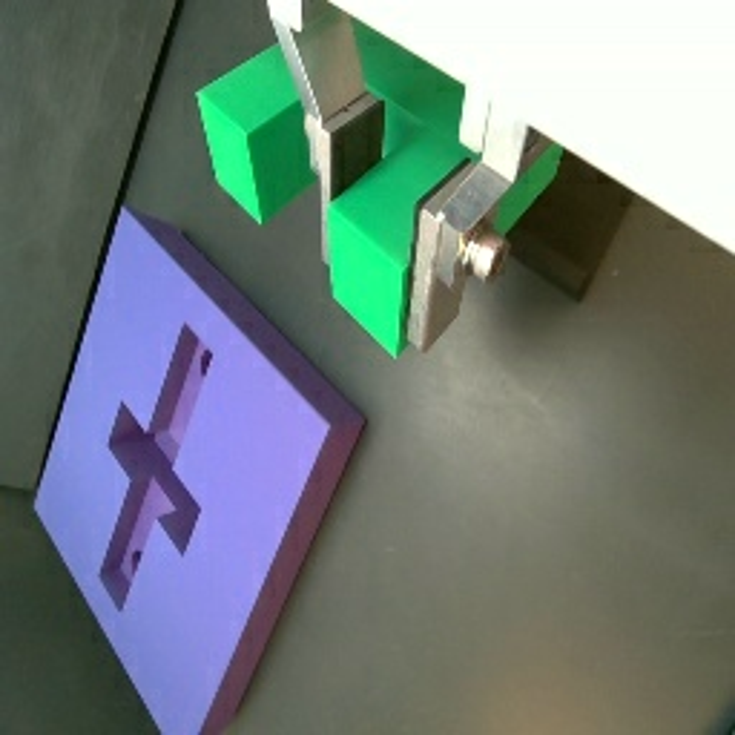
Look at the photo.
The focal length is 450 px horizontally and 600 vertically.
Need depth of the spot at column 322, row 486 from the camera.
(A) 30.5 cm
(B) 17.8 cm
(A) 30.5 cm
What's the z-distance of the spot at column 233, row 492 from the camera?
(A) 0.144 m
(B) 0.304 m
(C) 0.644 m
(B) 0.304 m
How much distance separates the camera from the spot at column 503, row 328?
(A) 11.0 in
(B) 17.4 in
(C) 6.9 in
(A) 11.0 in
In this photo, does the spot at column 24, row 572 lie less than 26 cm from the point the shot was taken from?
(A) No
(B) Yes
(A) No
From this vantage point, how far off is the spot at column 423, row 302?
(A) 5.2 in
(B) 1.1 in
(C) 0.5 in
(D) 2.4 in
(A) 5.2 in
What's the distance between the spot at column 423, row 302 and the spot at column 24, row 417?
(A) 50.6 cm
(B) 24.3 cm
(A) 50.6 cm
